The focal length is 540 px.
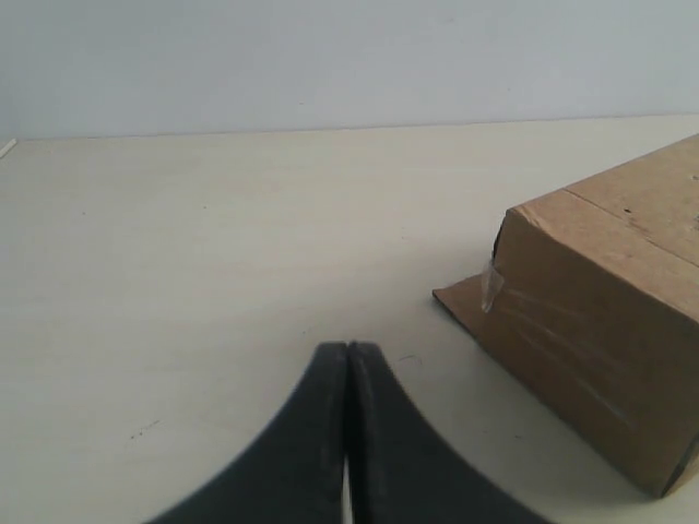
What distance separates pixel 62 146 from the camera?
65.3cm

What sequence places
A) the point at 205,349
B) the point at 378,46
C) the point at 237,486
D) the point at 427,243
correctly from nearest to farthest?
the point at 237,486 → the point at 205,349 → the point at 427,243 → the point at 378,46

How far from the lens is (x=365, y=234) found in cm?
48.2

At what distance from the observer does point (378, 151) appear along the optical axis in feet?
2.050

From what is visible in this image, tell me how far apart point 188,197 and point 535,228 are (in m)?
0.366

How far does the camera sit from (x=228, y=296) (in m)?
0.415

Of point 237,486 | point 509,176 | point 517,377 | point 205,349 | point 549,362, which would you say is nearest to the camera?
point 237,486

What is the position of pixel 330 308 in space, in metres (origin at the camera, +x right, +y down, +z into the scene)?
(-0.013, 0.053, 0.401)

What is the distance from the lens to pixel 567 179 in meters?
0.558

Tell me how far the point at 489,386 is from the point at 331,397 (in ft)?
0.892

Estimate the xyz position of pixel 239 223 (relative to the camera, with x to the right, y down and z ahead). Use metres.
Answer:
(-0.101, -0.013, 0.503)

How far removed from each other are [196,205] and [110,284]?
12.7cm

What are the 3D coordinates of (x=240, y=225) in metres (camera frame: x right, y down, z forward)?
(-0.099, -0.011, 0.499)

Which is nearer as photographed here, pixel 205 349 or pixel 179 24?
pixel 205 349

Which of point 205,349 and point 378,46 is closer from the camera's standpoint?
point 205,349

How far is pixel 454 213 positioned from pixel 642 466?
0.277 metres

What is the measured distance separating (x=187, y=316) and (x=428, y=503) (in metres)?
0.360

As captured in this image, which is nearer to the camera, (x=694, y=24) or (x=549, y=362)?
(x=549, y=362)

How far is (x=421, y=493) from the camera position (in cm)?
6.4

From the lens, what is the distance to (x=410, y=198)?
533 millimetres

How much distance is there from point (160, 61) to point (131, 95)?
0.058 meters

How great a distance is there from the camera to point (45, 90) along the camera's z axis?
634mm

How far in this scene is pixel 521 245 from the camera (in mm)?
307
